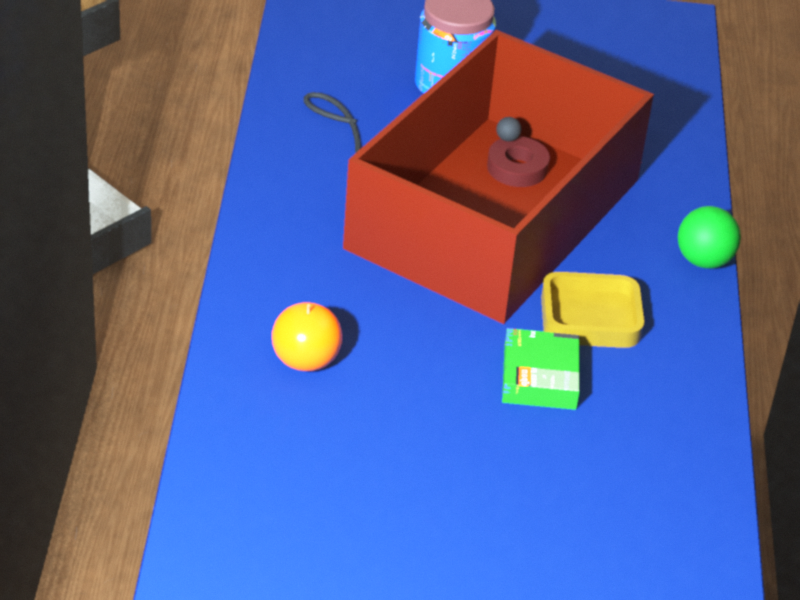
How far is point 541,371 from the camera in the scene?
6.530 ft

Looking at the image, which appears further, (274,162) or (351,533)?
(274,162)

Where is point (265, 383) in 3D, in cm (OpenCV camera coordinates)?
(-13.3, 8.2, 199.0)

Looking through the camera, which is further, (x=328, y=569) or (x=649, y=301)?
(x=649, y=301)

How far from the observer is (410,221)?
2.07 metres

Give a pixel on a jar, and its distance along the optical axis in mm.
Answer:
(450, 36), 2297 mm

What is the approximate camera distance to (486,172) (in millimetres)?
2263

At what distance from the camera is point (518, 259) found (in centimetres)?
203.5

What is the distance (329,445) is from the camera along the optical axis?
6.340ft

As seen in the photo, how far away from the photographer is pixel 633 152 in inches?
87.34

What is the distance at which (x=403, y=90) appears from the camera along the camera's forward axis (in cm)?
237.5

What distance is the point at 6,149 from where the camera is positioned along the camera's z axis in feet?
7.44

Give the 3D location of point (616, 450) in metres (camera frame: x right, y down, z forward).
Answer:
(0.210, 0.146, 1.954)

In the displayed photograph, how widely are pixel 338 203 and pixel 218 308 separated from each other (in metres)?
0.22

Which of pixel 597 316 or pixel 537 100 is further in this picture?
pixel 537 100

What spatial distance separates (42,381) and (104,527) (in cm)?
30.3

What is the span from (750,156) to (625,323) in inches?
62.33

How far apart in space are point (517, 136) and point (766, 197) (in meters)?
1.34
